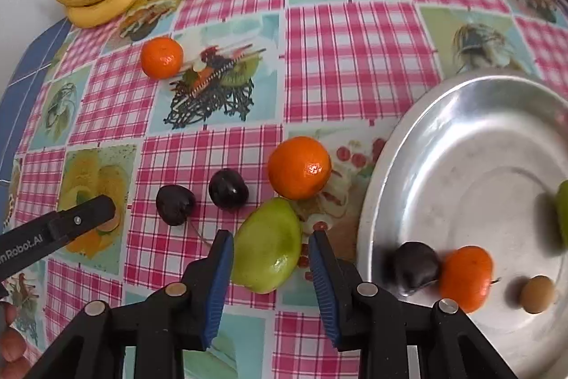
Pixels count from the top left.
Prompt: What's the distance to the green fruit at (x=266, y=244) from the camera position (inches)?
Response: 5.0 in

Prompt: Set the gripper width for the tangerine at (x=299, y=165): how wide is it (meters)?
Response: 0.035 m

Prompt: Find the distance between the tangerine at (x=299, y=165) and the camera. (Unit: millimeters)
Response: 146 mm

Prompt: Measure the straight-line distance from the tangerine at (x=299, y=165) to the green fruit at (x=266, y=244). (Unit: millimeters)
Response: 45 mm

